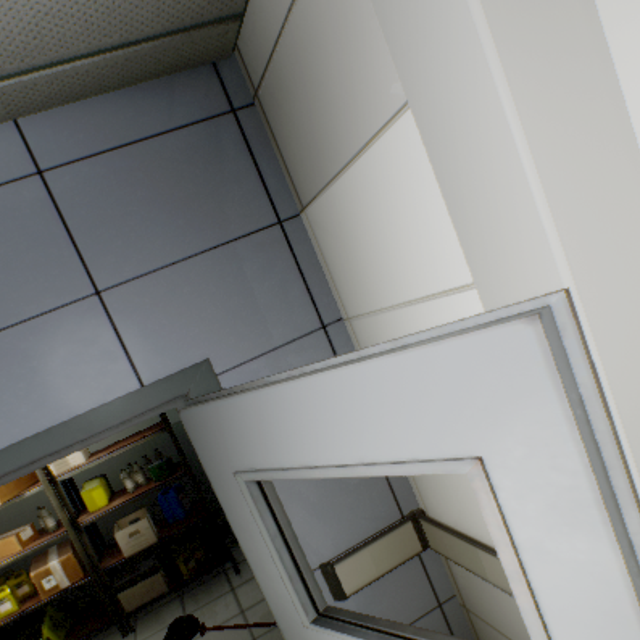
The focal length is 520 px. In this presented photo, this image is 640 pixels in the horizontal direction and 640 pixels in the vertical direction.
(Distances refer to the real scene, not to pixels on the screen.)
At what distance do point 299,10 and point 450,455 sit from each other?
143cm

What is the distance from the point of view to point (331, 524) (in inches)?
87.9

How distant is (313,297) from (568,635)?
157 centimetres

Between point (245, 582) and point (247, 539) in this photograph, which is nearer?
point (247, 539)

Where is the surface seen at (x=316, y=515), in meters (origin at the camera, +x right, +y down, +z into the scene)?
(-0.02, 0.88, 2.22)

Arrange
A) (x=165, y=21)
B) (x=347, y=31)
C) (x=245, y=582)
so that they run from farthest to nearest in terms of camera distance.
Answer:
(x=245, y=582) → (x=165, y=21) → (x=347, y=31)

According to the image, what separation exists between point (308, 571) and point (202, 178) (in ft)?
5.38

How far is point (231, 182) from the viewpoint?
2.25 m

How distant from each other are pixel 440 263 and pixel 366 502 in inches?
49.3

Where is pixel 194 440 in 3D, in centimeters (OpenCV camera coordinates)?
(-50, 48, 196)

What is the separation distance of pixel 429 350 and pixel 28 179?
1.70 m

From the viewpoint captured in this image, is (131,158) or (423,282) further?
(131,158)

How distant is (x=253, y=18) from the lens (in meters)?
2.05

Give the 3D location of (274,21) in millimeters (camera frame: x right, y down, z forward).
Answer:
(-161, -993, 1915)

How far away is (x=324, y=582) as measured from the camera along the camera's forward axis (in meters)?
2.19

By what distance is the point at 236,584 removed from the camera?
4725mm

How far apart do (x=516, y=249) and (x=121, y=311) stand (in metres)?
1.48

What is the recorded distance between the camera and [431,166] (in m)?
1.45

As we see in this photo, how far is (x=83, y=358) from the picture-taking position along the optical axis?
1.97 metres

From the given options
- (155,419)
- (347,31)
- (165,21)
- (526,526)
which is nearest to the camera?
(526,526)

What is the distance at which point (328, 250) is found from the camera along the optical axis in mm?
2225

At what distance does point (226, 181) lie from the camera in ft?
7.37

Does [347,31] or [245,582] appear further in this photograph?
[245,582]
